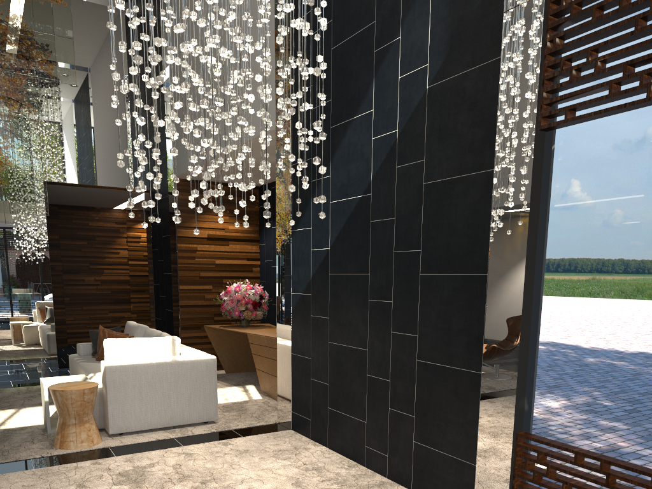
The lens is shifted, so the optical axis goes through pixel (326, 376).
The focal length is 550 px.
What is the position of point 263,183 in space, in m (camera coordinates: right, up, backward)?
(-0.41, 1.25, -3.56)

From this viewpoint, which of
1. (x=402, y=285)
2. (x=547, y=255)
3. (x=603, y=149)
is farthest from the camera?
(x=402, y=285)

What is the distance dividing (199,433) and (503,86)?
370 cm

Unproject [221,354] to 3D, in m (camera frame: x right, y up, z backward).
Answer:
(-1.55, 0.32, -8.14)

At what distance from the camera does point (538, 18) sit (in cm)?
265

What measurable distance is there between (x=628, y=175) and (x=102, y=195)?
357 inches

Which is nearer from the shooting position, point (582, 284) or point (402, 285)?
point (582, 284)

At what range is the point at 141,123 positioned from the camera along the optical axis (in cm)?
282

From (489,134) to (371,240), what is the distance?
1176 millimetres

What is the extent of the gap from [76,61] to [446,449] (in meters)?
8.15

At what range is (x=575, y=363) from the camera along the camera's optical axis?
8.65ft

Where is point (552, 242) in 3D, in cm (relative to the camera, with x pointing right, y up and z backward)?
(111, 66, -269)

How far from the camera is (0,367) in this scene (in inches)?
321

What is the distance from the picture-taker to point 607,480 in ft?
7.99

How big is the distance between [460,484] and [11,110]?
23.8 ft

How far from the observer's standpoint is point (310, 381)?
488 centimetres

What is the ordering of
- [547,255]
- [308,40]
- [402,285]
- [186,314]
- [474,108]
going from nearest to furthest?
[547,255] → [474,108] → [402,285] → [308,40] → [186,314]

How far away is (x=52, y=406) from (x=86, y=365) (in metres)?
0.58

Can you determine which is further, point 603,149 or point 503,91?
point 503,91

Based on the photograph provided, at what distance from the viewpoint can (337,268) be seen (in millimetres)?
4354

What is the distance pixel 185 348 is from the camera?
231 inches

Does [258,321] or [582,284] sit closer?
[582,284]

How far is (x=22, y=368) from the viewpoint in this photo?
8.31m
